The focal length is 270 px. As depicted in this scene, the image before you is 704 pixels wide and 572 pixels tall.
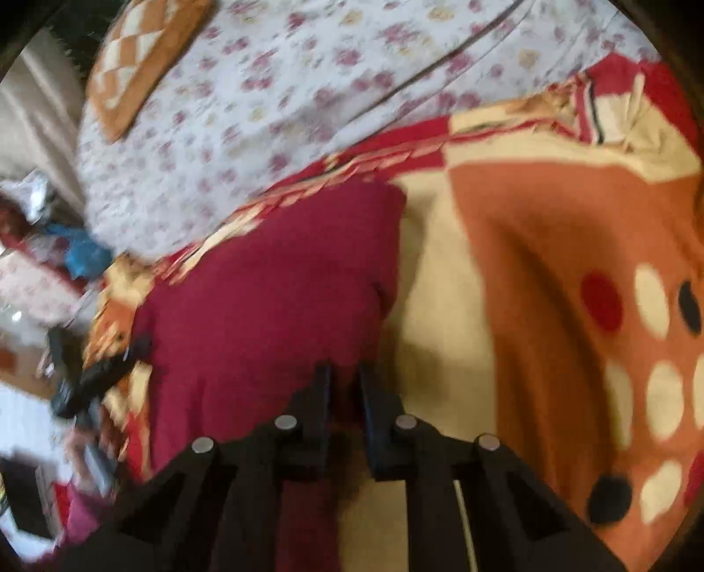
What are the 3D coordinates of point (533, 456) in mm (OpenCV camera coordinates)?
(82, 66, 77)

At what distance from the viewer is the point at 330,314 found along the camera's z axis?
12.7cm

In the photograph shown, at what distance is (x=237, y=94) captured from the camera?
27.5 cm

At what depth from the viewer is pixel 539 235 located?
4.54 inches

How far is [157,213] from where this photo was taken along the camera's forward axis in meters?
0.476

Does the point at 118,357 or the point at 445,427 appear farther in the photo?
the point at 118,357

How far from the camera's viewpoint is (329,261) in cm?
13.9

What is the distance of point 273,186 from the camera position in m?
0.350

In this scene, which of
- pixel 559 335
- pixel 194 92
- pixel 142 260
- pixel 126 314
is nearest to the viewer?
pixel 559 335

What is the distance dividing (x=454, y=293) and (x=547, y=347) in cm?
5.9

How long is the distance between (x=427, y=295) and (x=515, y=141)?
165 millimetres

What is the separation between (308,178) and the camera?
30.5cm

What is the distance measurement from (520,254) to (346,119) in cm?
24.6

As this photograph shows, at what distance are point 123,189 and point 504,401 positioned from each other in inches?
32.48

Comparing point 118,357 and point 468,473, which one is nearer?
point 468,473

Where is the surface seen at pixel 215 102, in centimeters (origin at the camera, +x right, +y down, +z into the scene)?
(-18.9, -30.0, 29.4)

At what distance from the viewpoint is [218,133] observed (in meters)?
0.316

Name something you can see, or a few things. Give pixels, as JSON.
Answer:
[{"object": "orange-and-cream checked cushion", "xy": [141, 49]}]
